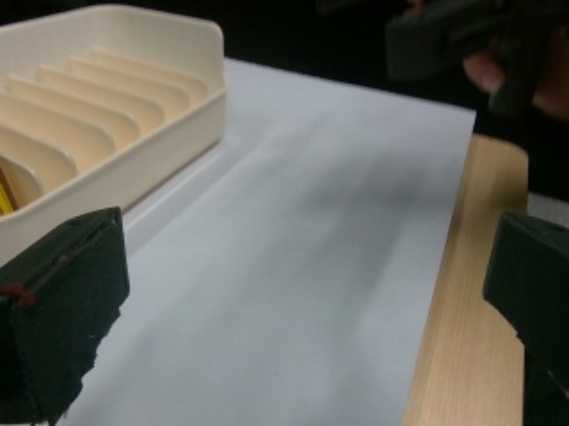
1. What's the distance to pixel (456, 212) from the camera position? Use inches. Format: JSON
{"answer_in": 11.7}
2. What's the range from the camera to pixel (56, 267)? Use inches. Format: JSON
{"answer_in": 2.4}
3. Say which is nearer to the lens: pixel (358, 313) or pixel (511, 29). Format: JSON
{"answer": "pixel (511, 29)"}
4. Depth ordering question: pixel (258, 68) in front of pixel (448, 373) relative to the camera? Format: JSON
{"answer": false}
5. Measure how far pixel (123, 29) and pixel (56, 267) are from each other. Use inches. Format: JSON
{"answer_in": 13.9}
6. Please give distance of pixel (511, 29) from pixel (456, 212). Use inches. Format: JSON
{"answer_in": 6.6}
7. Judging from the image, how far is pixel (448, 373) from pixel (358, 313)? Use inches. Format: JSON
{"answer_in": 2.1}
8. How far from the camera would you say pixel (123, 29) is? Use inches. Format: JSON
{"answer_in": 13.6}
